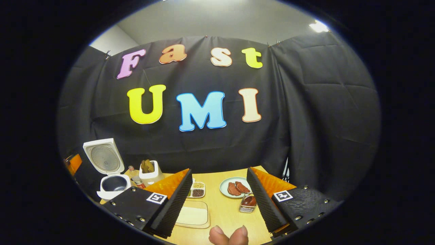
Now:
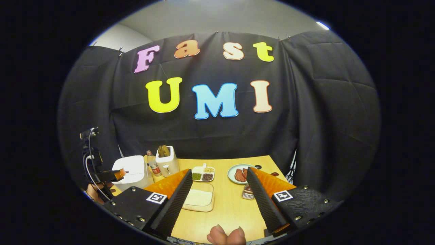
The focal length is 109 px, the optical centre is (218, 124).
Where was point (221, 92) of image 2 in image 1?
[207, 101]
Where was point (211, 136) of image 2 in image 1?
[198, 149]
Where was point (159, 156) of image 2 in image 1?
[143, 171]
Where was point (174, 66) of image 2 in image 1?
[158, 73]
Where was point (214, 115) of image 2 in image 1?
[201, 126]
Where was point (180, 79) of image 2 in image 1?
[163, 87]
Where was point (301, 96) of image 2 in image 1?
[292, 103]
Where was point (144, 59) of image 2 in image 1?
[129, 63]
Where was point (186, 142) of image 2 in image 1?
[171, 156]
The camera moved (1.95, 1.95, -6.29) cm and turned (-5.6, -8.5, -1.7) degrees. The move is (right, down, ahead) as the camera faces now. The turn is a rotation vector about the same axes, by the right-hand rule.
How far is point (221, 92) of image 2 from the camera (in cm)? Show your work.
Same point in image 1: (207, 101)
Lens distortion: too large to triangulate
Depth ≈ 79.4 cm
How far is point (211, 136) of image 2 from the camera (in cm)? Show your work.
Same point in image 1: (198, 149)
Lens distortion: small
Corrected for the turn = (198, 149) rotated by (5.6, 8.5, 1.7) degrees = (214, 137)
Parallax in x = 214 - 211 = 3 px, too small to triangulate
Depth ≈ 87.4 cm
